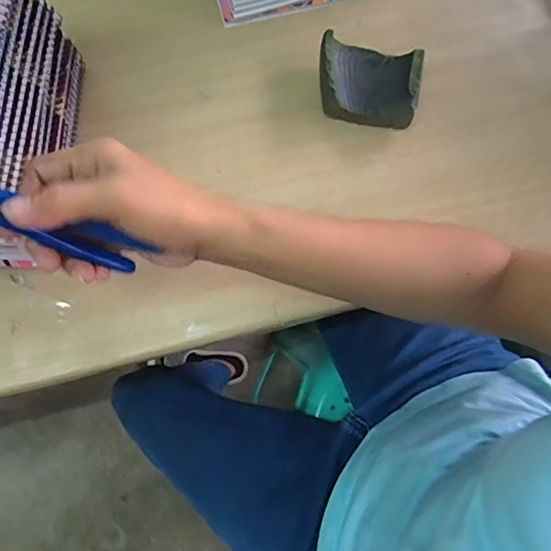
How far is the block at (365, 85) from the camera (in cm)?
41.3
